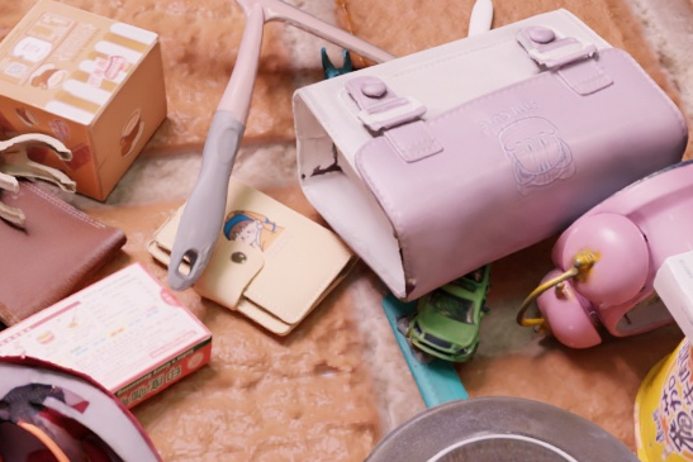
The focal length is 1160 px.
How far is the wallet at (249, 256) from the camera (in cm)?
73.9
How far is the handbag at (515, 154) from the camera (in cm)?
70.4
